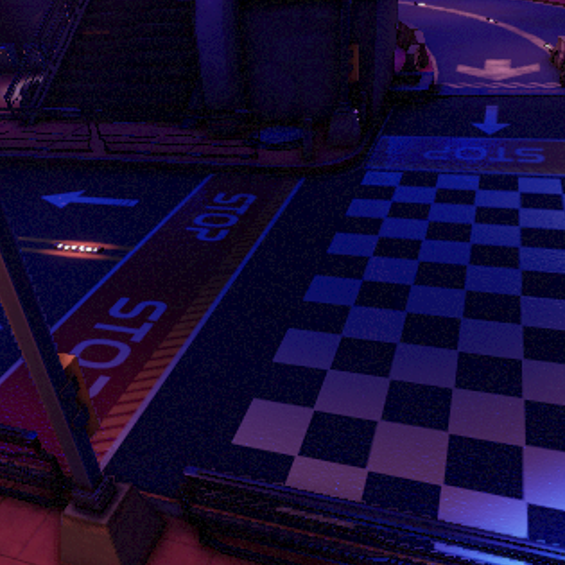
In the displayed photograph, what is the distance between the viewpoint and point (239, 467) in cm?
712

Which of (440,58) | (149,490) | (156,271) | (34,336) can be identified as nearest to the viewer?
(34,336)

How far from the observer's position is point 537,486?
6.69 m

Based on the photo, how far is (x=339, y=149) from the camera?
16693mm

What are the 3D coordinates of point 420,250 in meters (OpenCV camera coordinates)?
(2.72, -0.55, 11.86)

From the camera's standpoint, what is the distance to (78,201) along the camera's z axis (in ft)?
49.8

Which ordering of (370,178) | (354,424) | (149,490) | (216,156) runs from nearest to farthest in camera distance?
(149,490) < (354,424) < (370,178) < (216,156)

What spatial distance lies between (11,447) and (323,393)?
4488 mm

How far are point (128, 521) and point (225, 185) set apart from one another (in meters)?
11.1

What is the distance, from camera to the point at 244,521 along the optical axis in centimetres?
618

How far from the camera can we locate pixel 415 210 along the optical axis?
13467 mm

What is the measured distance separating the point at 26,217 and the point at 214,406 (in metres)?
9.04

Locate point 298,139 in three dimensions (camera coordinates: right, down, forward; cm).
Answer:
(39, -398, 1732)

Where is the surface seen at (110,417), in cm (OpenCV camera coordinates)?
(-253, 199, 804)

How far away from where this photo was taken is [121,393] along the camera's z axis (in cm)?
847

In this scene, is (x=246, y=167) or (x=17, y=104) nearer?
(x=246, y=167)

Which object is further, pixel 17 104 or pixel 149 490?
pixel 17 104

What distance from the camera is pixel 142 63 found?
72.4 feet

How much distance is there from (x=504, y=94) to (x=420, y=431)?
53.8 ft

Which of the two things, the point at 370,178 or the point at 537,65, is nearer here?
the point at 370,178

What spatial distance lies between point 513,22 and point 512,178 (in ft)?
69.5

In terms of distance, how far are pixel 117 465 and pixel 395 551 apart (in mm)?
3673

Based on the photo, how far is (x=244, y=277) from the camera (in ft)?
37.1
